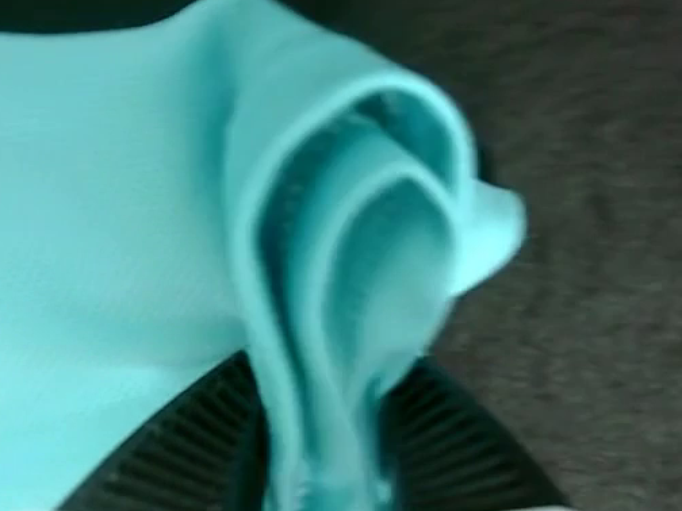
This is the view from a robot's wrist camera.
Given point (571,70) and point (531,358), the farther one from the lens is point (531,358).
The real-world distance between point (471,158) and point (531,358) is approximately 4.8cm.
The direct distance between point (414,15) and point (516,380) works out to 7.8cm.
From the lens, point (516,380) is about 13.4cm away.
